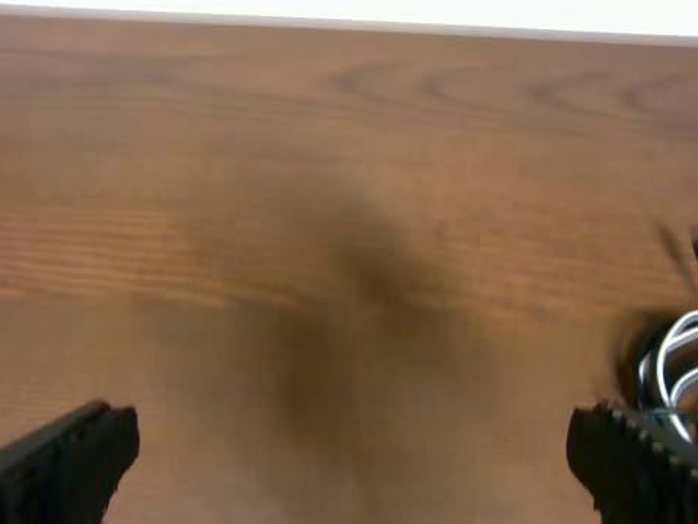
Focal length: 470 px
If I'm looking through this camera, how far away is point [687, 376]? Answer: 31.4 cm
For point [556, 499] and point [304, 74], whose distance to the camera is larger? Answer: point [304, 74]
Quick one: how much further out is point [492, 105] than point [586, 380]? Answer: 13.4 cm
